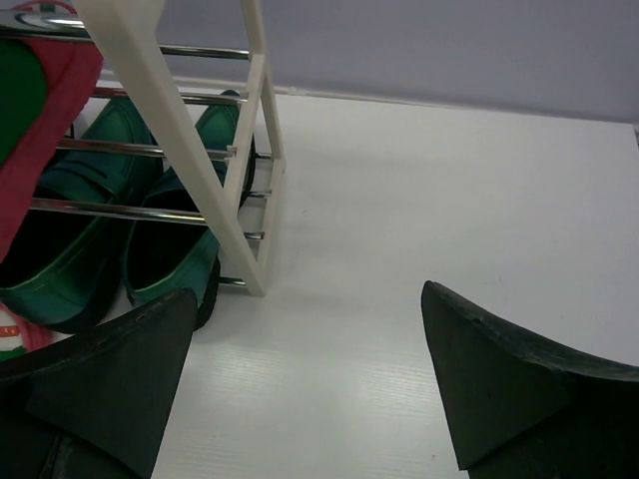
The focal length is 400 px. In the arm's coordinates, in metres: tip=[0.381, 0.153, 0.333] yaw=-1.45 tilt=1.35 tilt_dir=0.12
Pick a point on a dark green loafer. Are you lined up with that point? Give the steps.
Dark green loafer: pixel (61, 264)
Spot straight below the gripper: (322, 390)
Gap right in the image ≈ -0.235 m
Gap up in the image ≈ 0.096 m
Image right, in the arm's axes = (cos(yaw), sin(yaw)) = (cos(-1.45), sin(-1.45)) = (0.121, -0.993)
Image up, in the arm's axes = (-sin(yaw), cos(yaw)) = (0.993, 0.121)
Move = gap right * image right + gap up * image up = -0.235 * (0.121, -0.993) + 0.096 * (0.993, 0.121) = (0.067, 0.245) m
Target = tip + move = (0.381, 0.153) + (0.067, 0.245) = (0.448, 0.398) m
Length of the move = sqrt(0.067^2 + 0.245^2) = 0.254 m
Lined up (within 0.02 m)? 0.254 >= 0.02, so no
